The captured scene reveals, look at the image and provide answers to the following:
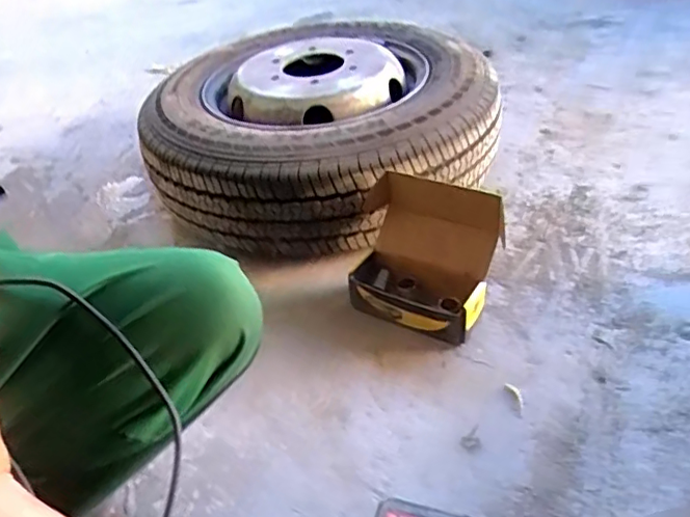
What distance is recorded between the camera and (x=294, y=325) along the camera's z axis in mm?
855

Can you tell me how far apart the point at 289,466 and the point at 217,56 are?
785mm

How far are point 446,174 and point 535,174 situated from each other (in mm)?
217

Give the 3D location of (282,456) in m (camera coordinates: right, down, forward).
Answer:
(-0.073, 0.230, 0.706)

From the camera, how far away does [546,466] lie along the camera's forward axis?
2.178 ft

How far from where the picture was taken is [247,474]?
0.692 m

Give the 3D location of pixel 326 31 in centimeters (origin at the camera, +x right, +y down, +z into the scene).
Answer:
(-3.5, -43.5, 116.7)

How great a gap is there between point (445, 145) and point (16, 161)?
0.934 meters

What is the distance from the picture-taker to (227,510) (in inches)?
26.12

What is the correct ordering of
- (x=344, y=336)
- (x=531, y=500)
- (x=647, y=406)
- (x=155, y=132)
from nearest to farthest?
(x=531, y=500)
(x=647, y=406)
(x=344, y=336)
(x=155, y=132)

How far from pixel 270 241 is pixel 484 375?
0.364m

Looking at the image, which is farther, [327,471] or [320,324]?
[320,324]

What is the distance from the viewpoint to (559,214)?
100.9 cm

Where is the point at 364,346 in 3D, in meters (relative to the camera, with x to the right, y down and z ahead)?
(0.026, 0.118, 0.821)

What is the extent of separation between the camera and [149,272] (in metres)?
0.473

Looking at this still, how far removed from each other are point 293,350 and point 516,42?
35.50 inches

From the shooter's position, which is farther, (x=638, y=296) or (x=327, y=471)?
(x=638, y=296)

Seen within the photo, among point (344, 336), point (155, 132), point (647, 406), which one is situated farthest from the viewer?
point (155, 132)

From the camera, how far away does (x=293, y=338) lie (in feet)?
2.730

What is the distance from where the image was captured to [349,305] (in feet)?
2.845

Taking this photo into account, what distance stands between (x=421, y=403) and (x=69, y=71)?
1446mm

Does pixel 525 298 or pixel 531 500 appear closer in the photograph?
pixel 531 500

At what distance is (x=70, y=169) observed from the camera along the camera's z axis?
126.6 centimetres
